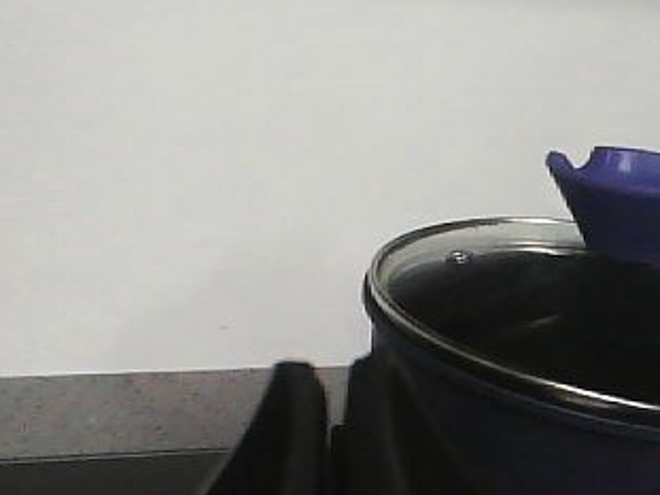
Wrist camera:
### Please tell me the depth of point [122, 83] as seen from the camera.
55.4 cm

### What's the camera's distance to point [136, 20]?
54.3 cm

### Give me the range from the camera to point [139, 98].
55.9 cm

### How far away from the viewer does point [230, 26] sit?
55.7 cm

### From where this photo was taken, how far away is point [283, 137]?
58.6 cm

